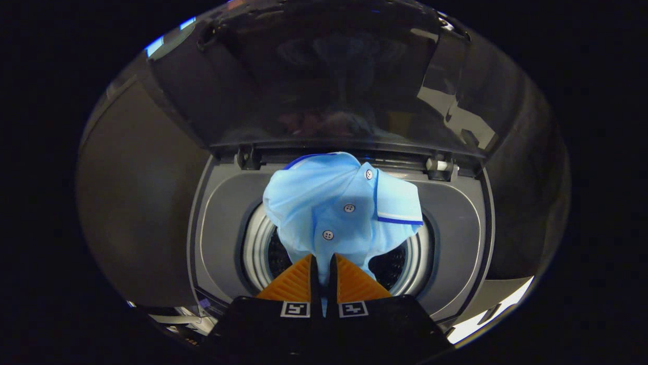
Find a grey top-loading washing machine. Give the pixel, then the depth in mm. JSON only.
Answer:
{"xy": [457, 219], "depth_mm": 181}

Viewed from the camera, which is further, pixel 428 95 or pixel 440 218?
pixel 440 218

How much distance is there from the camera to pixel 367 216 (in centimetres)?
15.5

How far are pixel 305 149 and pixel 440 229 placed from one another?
0.737 feet

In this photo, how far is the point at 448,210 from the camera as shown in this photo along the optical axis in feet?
0.621

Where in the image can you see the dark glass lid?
(321,73)

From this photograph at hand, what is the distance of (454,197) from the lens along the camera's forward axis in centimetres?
19.5

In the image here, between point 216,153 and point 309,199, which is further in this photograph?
point 216,153

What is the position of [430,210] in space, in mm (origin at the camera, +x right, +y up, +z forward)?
(143, -42, 195)

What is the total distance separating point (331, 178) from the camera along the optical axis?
0.170m

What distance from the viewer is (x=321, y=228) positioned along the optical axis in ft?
0.494

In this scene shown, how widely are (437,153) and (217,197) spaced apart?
13.24 inches

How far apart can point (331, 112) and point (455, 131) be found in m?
0.151

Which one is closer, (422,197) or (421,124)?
(421,124)

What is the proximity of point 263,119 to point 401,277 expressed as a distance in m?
0.278

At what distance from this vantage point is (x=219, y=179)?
248 mm

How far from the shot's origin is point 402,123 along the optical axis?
0.165 m

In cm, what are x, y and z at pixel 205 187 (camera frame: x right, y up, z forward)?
(-20.4, -0.7, 24.3)

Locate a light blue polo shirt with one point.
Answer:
[336,204]

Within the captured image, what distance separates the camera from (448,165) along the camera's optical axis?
0.201m
